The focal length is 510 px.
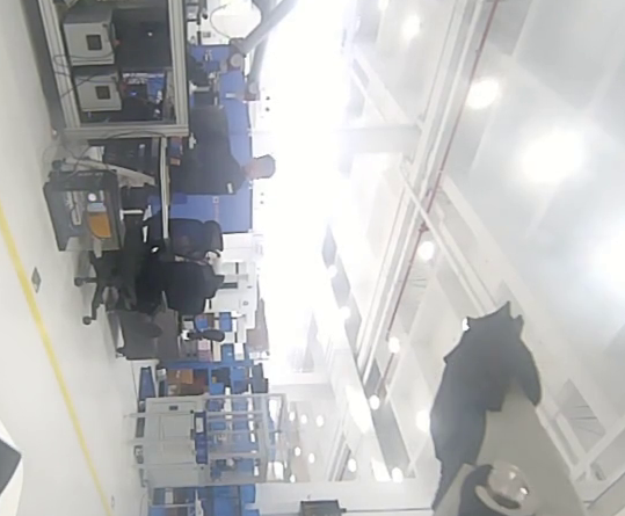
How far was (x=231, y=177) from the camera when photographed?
393.7cm

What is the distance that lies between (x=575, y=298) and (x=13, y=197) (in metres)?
4.195

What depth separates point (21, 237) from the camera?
2448 millimetres

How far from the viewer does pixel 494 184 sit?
5.656 meters

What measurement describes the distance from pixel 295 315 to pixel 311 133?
241.6cm

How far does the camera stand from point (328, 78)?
7.225m

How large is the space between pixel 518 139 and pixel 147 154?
138.46 inches

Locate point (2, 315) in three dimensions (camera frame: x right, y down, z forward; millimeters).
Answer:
(-1451, 269, 2157)

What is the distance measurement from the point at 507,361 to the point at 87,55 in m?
3.194

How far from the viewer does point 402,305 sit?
710.3cm

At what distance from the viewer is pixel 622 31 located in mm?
4288

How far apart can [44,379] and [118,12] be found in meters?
2.099

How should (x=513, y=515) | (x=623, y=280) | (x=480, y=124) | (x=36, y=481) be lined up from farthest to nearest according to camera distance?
(x=480, y=124) → (x=623, y=280) → (x=36, y=481) → (x=513, y=515)

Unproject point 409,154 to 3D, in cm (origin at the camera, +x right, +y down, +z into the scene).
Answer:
(107.1, -120.7, 680.2)

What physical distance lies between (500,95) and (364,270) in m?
2.743

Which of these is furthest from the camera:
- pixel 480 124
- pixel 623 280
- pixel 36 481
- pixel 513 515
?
pixel 480 124

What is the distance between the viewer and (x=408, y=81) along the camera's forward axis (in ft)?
22.205

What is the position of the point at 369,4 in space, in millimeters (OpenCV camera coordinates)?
(609, -3268, 7402)

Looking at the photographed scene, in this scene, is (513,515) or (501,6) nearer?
(513,515)

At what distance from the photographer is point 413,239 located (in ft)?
22.371

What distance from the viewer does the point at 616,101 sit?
14.228 ft

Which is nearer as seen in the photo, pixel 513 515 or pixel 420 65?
pixel 513 515

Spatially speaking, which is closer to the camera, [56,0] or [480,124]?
[56,0]
